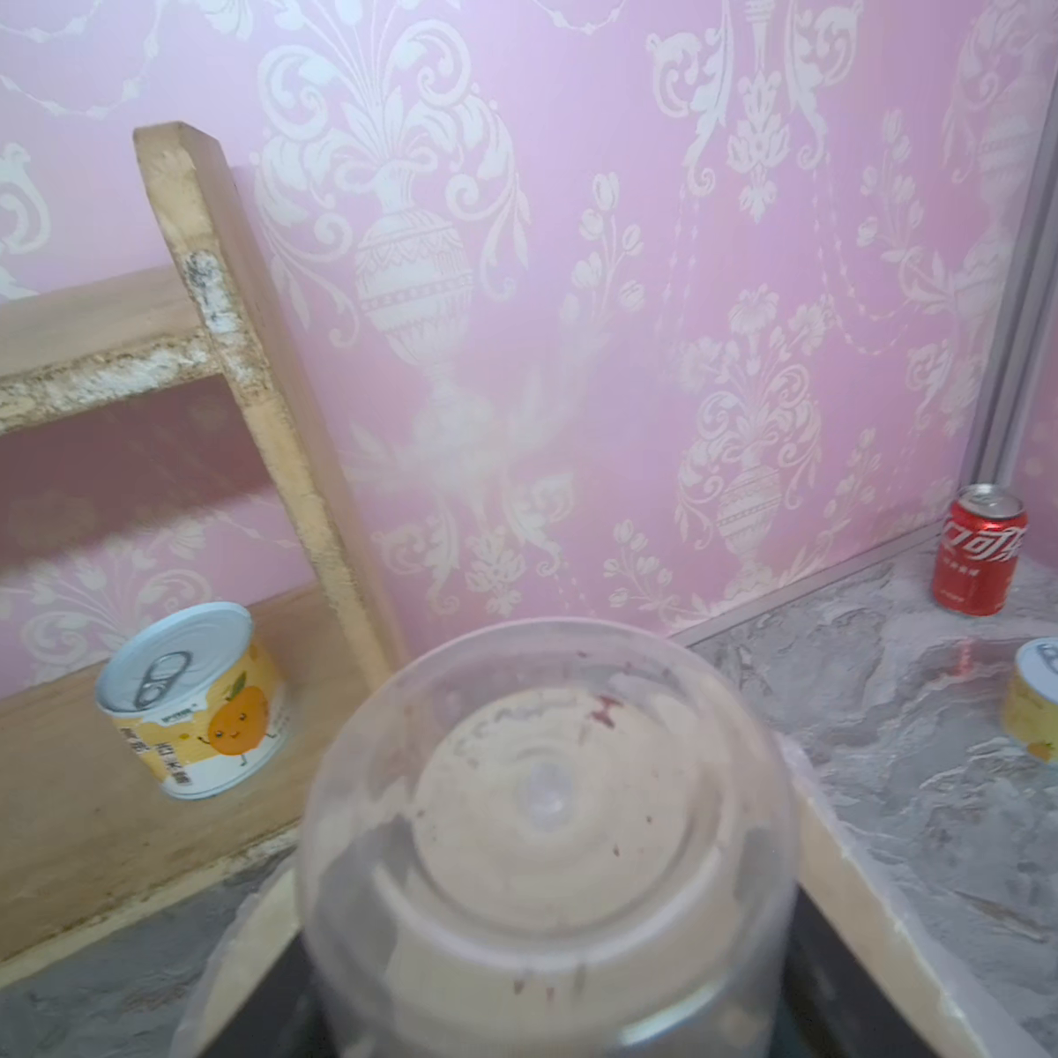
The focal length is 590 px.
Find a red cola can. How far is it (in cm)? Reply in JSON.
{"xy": [987, 519], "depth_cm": 54.8}
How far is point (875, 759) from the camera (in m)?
0.501
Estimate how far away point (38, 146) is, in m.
0.323
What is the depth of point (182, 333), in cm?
18.9
